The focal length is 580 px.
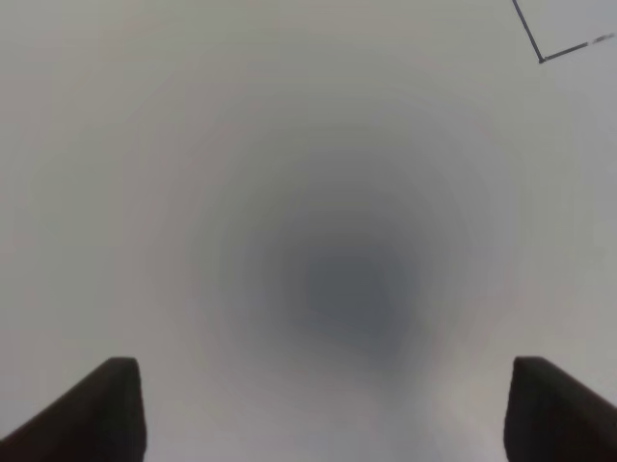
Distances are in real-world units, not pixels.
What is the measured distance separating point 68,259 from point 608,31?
45.4 cm

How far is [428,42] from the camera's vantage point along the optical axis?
0.462m

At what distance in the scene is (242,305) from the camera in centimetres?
45.1

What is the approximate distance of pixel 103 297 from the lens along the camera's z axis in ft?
1.528

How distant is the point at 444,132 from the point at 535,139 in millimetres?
66

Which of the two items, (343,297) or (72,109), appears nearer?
(343,297)

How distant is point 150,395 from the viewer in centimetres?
44.9

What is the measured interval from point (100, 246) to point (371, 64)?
260 millimetres

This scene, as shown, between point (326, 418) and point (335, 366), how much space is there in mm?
38

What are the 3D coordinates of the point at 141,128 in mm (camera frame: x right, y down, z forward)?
(-136, -82, 483)

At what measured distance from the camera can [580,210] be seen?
43.0 centimetres

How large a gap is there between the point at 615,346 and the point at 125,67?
43.3cm

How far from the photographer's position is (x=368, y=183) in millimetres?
452

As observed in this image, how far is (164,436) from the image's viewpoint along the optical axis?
44.3 cm

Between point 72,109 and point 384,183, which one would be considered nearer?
point 384,183

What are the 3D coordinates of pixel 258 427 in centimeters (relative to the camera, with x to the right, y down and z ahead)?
(-3.6, 14.8, 43.5)

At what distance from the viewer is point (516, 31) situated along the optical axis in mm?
455

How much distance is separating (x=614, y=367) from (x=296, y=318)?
0.226 meters

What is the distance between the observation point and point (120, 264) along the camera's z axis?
468 millimetres

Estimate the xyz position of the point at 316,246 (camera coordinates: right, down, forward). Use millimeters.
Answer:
(7, 15, 450)
